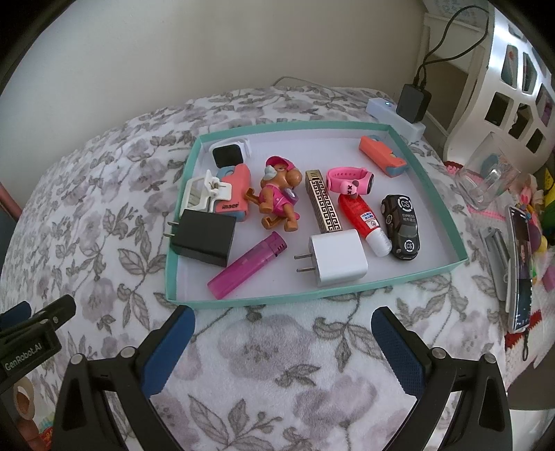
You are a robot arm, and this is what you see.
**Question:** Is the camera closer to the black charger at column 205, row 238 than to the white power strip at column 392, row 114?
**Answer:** yes

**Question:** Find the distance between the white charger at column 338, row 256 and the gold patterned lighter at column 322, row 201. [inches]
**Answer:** The distance is about 2.4 inches.

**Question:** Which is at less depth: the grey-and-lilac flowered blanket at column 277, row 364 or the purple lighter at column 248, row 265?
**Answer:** The grey-and-lilac flowered blanket is closer.

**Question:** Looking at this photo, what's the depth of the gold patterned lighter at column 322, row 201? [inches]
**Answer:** 7.9 inches or so.

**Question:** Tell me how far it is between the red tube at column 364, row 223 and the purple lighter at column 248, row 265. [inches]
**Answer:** That's roughly 4.5 inches.

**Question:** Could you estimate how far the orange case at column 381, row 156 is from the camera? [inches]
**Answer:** Estimated at 9.3 inches.

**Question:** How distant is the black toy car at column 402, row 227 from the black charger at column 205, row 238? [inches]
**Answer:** Looks like 7.1 inches.

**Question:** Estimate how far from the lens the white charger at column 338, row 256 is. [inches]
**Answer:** It's roughly 6.6 inches from the lens.

